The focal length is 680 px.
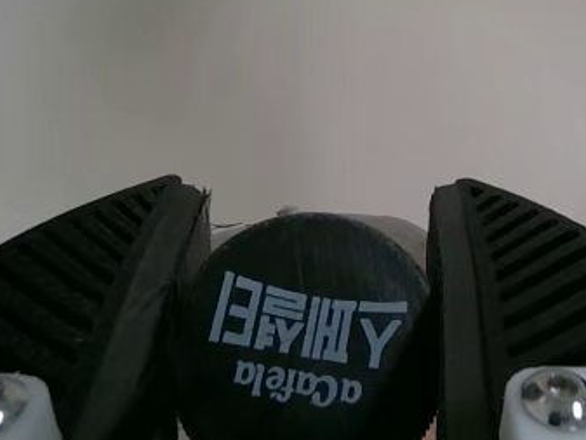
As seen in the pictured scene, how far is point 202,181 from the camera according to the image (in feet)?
1.199

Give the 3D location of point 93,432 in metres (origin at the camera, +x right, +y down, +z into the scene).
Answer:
(-0.020, 0.022, 0.076)

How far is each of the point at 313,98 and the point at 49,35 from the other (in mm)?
166

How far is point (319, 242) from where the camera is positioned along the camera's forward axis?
0.104 m

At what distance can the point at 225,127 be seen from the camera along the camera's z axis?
1.227 feet

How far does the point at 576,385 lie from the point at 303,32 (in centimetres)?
34.4

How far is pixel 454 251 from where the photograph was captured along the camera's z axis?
0.101 m

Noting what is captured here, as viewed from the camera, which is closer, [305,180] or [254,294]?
[254,294]

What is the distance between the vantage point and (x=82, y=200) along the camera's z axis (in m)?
0.372

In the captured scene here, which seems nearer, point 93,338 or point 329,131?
point 93,338

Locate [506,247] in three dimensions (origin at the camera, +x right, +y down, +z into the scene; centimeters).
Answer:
(3.2, 0.4, 10.1)

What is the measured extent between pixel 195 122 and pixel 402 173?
0.117 metres

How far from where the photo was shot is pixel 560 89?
1.163ft

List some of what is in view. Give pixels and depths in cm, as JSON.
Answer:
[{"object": "bottle", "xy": [305, 355], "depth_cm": 9.9}]

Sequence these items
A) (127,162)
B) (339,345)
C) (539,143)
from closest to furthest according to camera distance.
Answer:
(339,345) → (539,143) → (127,162)

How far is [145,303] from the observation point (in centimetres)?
9.5

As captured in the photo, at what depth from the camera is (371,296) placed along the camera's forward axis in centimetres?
10.1
